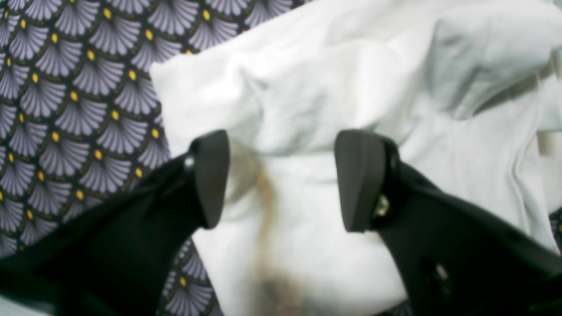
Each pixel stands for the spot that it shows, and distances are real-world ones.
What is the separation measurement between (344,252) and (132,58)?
18.2cm

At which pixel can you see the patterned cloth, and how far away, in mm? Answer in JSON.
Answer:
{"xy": [66, 109], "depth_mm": 150}

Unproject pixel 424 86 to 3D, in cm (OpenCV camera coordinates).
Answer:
(7.8, -4.2, 13.3)

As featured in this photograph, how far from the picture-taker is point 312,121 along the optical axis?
0.386ft

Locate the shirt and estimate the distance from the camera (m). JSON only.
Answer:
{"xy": [351, 87], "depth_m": 0.116}

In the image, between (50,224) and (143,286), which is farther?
(50,224)

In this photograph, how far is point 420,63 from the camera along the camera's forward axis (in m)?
0.117

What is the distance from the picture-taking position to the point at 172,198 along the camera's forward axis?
7.6cm

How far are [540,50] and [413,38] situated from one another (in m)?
0.066

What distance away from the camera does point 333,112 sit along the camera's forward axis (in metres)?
0.116

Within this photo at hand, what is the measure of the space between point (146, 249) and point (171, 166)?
0.090ft

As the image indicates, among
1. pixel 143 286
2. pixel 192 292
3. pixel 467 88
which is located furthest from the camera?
pixel 192 292

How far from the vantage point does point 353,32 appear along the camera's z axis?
0.127 metres

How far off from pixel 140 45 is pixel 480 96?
209mm

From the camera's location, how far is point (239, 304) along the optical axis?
15.2 centimetres

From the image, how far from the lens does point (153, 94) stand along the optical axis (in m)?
0.152

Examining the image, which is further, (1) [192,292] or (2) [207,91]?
(1) [192,292]

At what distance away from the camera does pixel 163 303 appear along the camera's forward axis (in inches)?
6.27

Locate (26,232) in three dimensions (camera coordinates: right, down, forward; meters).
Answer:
(-0.169, 0.047, 0.152)
